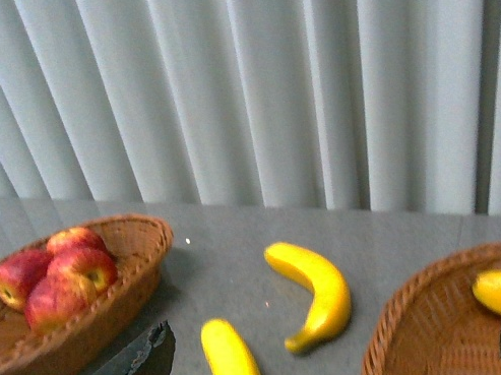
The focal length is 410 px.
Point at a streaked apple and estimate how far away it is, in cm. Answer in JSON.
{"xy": [17, 274], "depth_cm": 46.0}
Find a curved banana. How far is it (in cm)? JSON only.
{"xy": [297, 263], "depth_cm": 46.5}
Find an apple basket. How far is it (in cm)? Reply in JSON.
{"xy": [17, 366], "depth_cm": 32.7}
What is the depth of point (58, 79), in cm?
70.6
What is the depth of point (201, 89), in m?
0.658
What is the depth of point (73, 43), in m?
0.674
